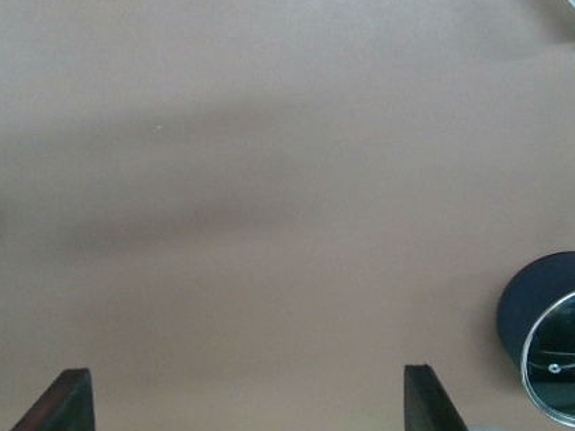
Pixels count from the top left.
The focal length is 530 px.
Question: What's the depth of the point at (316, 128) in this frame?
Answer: approximately 54.7 cm

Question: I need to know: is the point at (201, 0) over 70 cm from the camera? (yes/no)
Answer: no

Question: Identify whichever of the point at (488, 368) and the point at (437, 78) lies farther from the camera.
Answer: the point at (488, 368)

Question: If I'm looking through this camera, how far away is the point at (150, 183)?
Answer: approximately 56.9 cm

